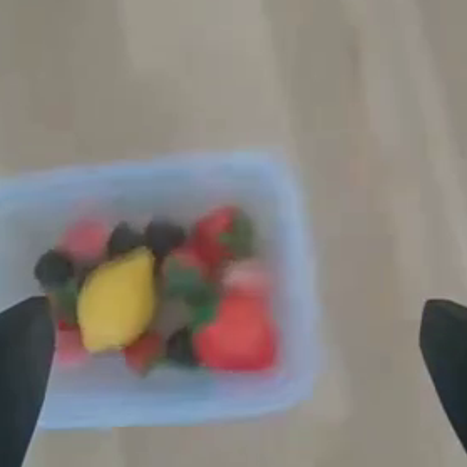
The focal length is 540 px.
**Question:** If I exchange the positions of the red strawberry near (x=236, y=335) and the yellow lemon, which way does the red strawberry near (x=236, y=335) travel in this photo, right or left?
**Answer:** left

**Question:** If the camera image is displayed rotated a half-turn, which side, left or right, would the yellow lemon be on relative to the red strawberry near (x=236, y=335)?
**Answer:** right

